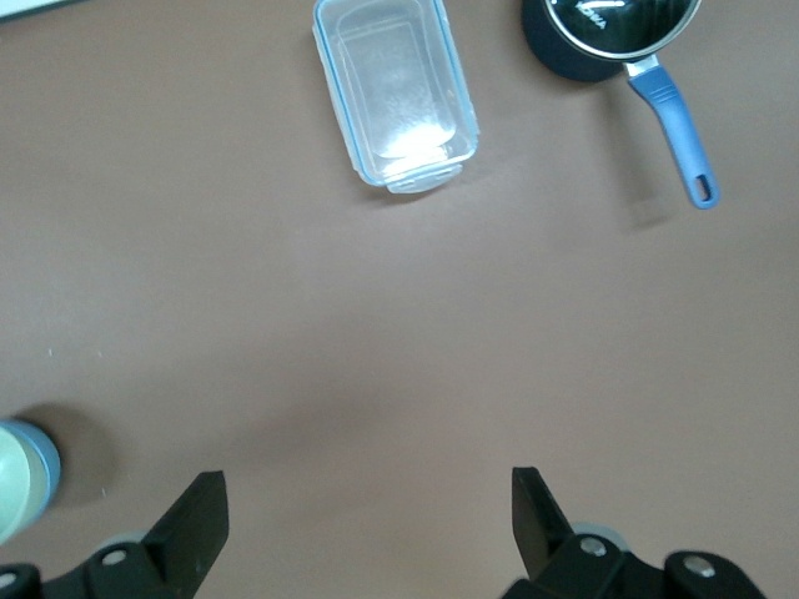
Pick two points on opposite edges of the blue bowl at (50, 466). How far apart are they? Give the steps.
Real span ≈ 11.2 cm
Edge pixels: (30, 423), (30, 524)
Span in the image = 524 − 423 = 101 px
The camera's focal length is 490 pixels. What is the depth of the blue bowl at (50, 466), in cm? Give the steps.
Depth = focal length × real span ÷ span in the image = 490 × 11.2 ÷ 101 = 54.3 cm
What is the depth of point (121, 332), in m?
0.587
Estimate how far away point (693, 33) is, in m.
0.575
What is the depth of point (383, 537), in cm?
62.2
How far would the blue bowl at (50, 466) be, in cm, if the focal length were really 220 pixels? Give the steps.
Depth = focal length × real span ÷ span in the image = 220 × 11.2 ÷ 101 = 24.4 cm
